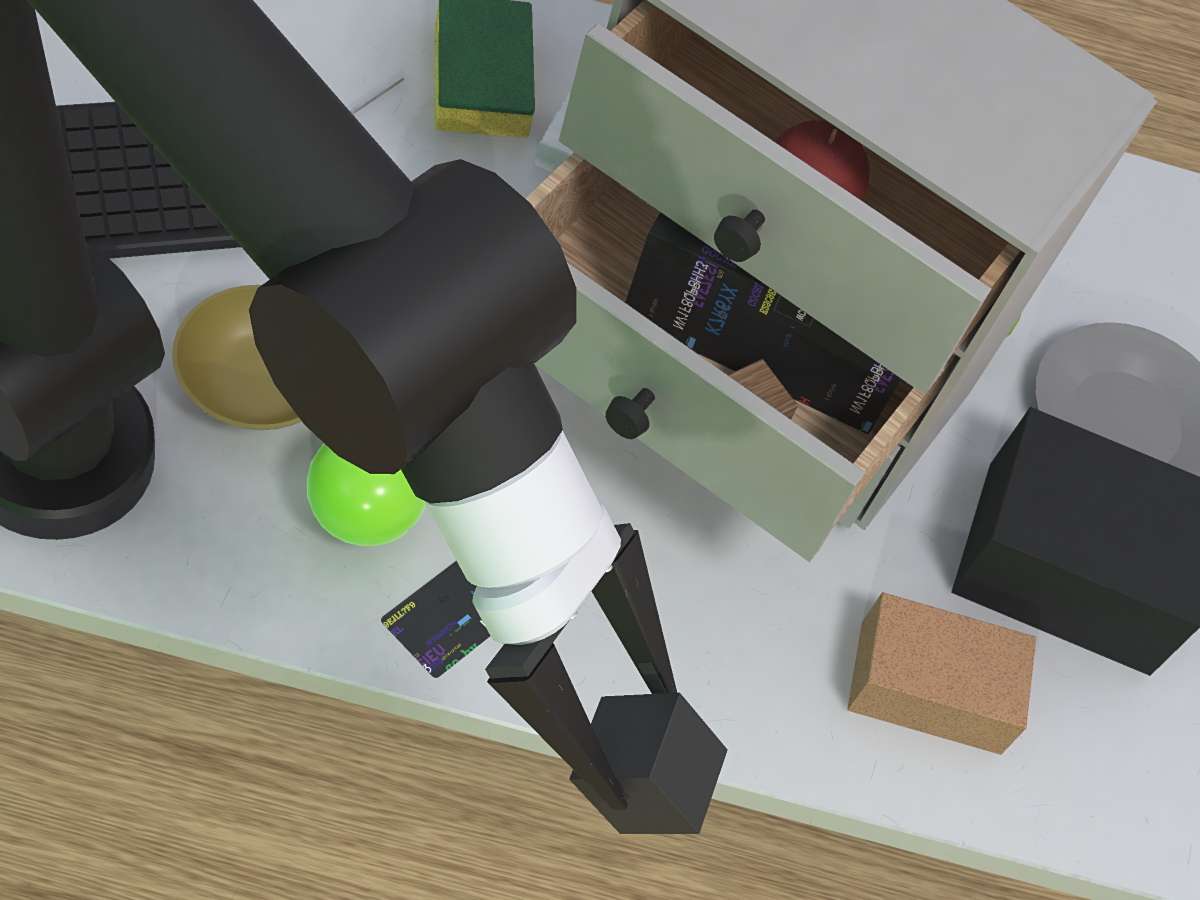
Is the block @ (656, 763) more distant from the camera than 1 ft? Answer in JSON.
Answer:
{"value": true}
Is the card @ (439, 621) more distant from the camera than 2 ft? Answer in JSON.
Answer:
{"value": true}
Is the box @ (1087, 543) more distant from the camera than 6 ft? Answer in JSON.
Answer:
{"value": false}
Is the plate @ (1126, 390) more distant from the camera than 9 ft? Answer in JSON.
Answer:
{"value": false}
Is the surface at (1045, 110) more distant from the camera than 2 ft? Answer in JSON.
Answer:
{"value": true}
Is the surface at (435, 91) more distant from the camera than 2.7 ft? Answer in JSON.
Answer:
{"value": true}
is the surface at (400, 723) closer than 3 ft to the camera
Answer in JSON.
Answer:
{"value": false}
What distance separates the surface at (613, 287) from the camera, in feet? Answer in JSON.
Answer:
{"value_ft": 4.1}
